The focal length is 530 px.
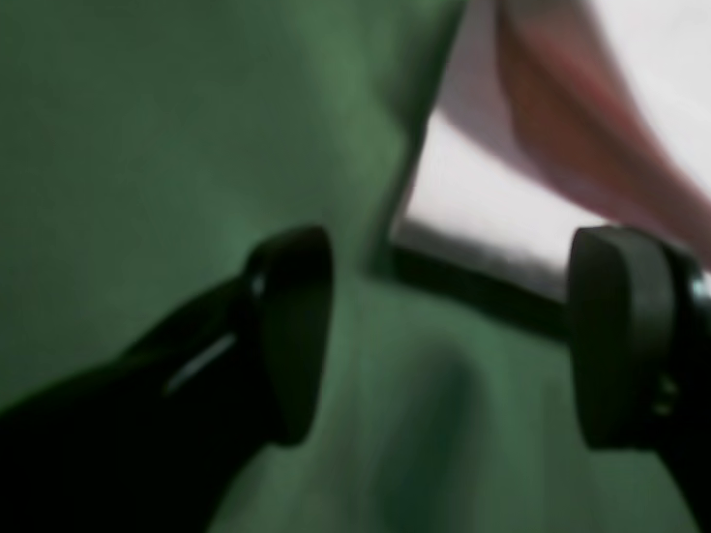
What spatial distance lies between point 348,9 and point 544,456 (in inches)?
5.83

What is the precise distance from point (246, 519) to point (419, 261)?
0.084 m

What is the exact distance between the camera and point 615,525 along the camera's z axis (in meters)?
0.148

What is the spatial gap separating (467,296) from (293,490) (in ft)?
0.239

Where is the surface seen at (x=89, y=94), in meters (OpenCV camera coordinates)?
(-0.067, -0.044, 0.154)

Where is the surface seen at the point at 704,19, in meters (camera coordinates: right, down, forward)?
(0.132, -0.095, 0.183)

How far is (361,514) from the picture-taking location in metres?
0.144

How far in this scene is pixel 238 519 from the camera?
0.141 metres

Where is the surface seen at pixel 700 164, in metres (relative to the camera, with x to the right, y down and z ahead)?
(0.124, -0.037, 0.172)

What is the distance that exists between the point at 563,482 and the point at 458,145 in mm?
109

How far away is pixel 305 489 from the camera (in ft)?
0.472

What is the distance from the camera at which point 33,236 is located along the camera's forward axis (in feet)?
0.483

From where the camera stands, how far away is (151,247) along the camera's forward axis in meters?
0.150

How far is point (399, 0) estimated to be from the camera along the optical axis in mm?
168

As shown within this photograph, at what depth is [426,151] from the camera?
0.161 meters

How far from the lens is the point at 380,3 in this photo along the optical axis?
16.7 cm

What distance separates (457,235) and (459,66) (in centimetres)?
5.5

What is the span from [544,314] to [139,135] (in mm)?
125
